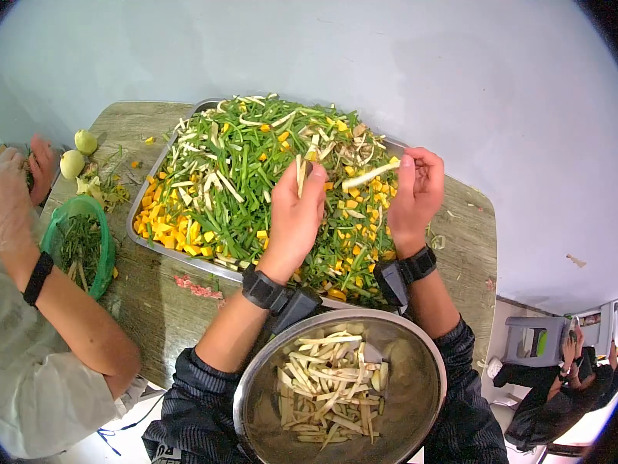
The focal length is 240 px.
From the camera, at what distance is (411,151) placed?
26.0cm

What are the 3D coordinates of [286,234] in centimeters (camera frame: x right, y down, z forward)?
(-2.4, 0.3, 26.0)

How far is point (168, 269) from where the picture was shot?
355mm

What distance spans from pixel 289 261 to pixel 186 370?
196mm

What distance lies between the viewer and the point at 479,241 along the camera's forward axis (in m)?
0.43

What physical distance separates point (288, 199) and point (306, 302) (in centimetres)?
12.1

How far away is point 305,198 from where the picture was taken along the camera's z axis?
0.26 m

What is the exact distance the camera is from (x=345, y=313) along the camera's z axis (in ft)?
0.84

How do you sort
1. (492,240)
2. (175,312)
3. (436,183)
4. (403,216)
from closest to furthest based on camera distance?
1. (436,183)
2. (403,216)
3. (175,312)
4. (492,240)

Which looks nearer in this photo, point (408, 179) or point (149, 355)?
point (408, 179)

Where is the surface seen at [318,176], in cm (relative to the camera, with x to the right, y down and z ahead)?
(1.1, -6.3, 26.3)

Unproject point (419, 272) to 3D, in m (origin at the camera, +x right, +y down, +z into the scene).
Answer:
(0.155, 0.055, 0.304)

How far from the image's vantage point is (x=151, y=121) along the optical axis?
458mm

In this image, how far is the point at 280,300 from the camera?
10.74 inches

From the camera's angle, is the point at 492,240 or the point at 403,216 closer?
the point at 403,216

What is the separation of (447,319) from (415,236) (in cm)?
13.7

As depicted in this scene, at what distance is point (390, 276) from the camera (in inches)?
11.63

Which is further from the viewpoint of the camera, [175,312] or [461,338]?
[175,312]

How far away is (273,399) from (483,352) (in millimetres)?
430

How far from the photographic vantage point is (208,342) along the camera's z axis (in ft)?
0.82

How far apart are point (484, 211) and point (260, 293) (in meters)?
0.54

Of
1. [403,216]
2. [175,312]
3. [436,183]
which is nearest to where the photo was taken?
[436,183]

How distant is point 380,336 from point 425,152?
27.2 cm
